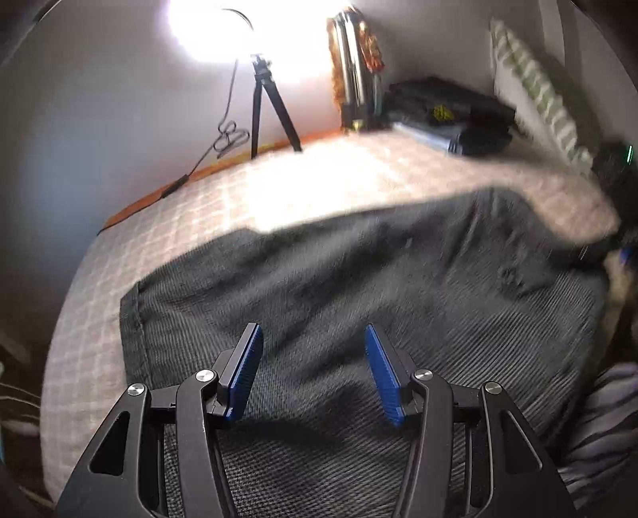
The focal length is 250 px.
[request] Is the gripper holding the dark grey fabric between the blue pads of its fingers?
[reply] No, the gripper's fingers are open with nothing held between the pads.
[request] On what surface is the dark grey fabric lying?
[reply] A bed with a checked cover.
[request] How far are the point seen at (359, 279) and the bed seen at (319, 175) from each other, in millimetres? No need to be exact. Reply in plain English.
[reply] Roughly 231 mm in a straight line.
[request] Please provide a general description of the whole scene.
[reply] A dark grey garment is spread out on a bed with a pale checked cover, in front of two black gripper fingers with blue pads. Behind it are a small black tripod, a bright light, a stack of dark items and a patterned pillow. A plain wall forms the background.
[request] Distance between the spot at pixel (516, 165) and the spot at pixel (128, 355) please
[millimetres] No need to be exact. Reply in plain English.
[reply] The distance is about 612 mm.
